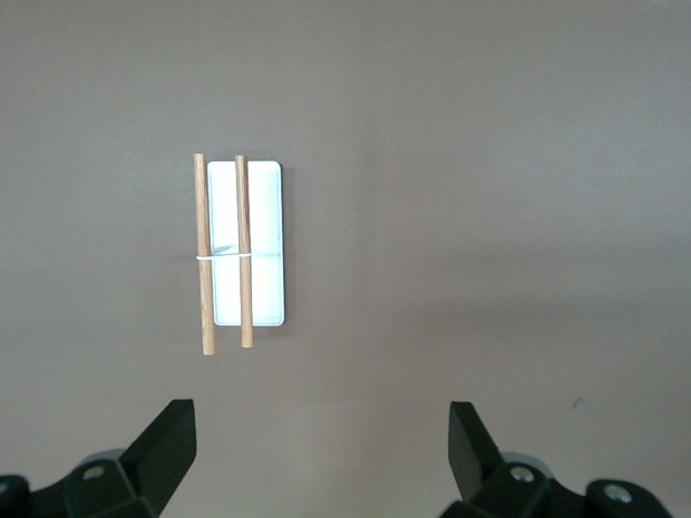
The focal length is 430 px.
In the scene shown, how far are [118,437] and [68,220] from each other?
34.8cm

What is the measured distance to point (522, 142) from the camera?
61.0 cm

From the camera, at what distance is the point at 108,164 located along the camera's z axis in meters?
0.631

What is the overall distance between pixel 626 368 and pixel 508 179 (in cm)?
33.9

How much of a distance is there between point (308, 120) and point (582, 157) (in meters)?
0.393

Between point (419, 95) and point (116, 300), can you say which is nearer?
point (419, 95)

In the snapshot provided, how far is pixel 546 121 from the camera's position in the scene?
60.6 centimetres

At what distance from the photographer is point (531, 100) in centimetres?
60.3

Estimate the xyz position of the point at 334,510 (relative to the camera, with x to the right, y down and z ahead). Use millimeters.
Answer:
(-17, 405, 684)

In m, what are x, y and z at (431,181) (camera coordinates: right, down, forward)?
(0.124, -0.112, 0.620)

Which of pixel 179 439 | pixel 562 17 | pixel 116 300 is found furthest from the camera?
pixel 116 300

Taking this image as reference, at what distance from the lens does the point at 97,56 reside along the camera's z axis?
2.014 ft

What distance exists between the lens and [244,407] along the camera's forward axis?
668mm

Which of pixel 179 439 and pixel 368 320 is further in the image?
pixel 368 320

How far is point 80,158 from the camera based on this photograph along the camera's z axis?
631mm

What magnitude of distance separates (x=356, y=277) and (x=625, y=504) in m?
0.551

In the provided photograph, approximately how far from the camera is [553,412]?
0.654m

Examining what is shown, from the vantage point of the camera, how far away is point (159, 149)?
0.627m

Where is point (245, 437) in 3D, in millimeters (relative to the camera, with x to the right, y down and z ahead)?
(-157, 281, 674)

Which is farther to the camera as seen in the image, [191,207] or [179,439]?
[191,207]

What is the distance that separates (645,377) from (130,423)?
0.799 m

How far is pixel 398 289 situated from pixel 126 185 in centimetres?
42.8

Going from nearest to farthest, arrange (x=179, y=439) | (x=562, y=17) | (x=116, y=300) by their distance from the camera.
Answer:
(x=179, y=439) → (x=562, y=17) → (x=116, y=300)
